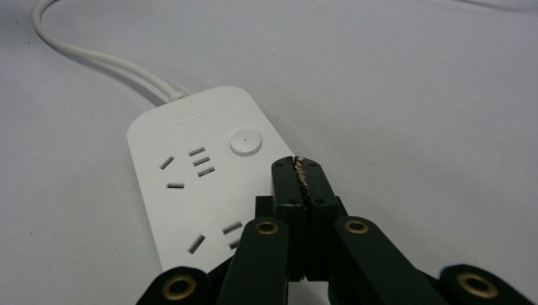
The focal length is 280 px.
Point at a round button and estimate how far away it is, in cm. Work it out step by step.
Location: (245, 141)
Endpoints: (230, 142), (260, 142)
Span in the image = 260 - 230 = 30 px
Physical span ≈ 1.4 cm
Depth = focal length × physical span / span in the image = 280 × 1.4 / 30 = 13.1 cm
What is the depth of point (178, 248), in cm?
10.3
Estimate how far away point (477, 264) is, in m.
0.125
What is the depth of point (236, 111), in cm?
14.4
